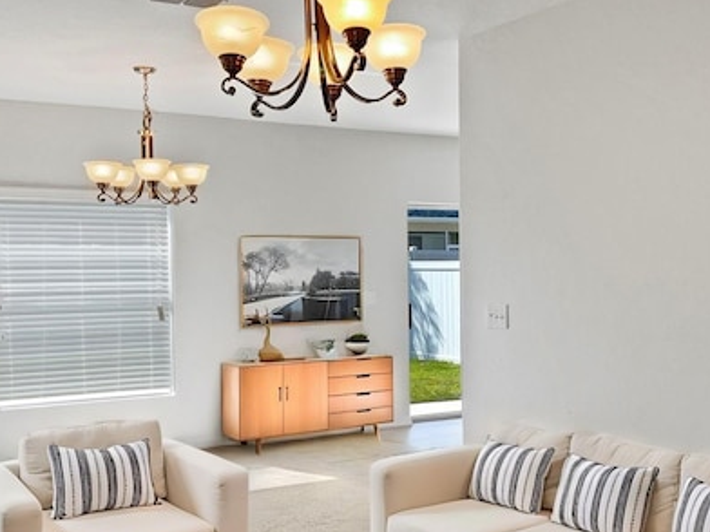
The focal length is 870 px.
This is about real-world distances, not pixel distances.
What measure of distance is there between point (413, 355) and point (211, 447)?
250 centimetres

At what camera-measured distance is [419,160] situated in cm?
822

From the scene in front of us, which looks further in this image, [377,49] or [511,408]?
[511,408]

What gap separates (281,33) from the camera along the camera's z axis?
4.66 metres

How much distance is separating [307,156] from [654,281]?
14.6 ft

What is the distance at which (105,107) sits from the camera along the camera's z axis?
6.77m

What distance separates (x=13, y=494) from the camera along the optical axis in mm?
3363

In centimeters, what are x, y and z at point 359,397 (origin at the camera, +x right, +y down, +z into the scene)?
(4, 115, 762)

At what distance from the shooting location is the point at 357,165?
7915mm

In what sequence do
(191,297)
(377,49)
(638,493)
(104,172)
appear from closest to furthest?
1. (377,49)
2. (638,493)
3. (104,172)
4. (191,297)

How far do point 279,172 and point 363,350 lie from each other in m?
1.72

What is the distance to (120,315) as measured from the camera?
6923 millimetres

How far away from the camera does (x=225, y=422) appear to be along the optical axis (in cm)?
723

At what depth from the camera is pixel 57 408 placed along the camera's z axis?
6.61 meters

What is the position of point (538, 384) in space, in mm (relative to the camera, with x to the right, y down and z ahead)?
(910, 587, 4263)

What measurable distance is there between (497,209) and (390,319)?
12.2 feet

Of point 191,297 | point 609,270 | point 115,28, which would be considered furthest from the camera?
point 191,297

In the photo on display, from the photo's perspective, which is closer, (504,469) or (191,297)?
(504,469)

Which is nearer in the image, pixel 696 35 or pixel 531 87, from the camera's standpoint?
pixel 696 35

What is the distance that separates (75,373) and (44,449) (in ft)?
9.75

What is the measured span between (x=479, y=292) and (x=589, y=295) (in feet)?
2.53

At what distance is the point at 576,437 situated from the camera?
12.6ft

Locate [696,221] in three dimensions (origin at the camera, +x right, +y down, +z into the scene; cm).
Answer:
(139, -18, 349)
